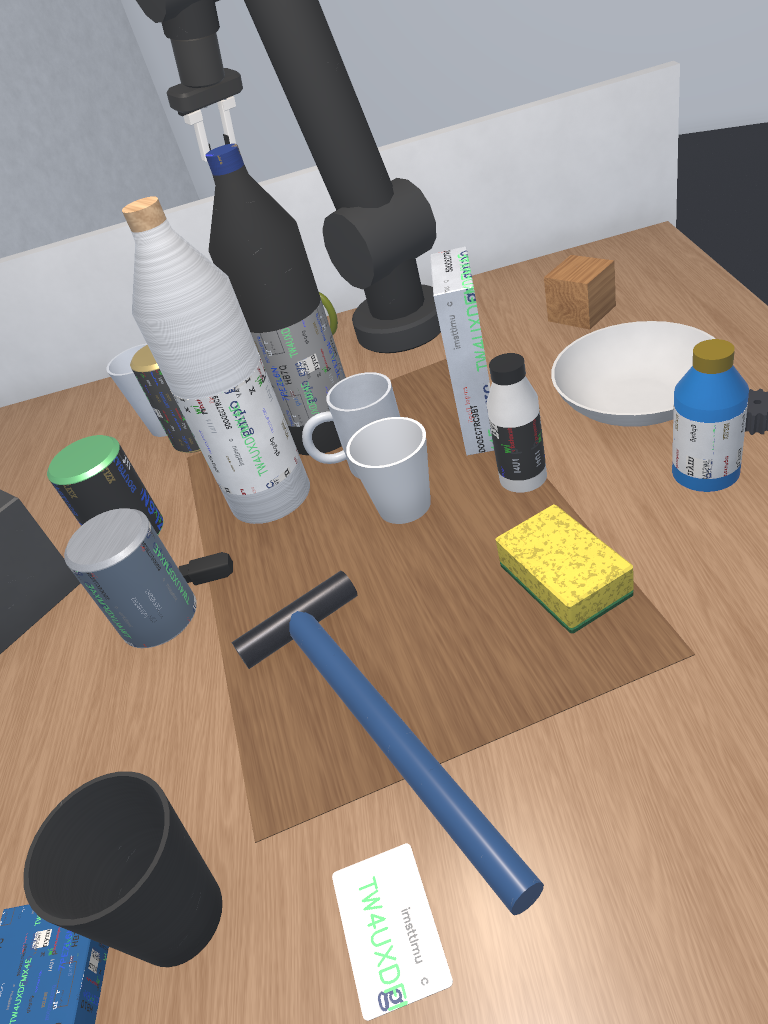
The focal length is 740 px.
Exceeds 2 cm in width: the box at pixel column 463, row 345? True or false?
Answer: true
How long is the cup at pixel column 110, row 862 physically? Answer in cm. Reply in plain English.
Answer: Roughly 12.3 cm.
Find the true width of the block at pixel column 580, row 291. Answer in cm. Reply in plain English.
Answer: About 8.2 cm.
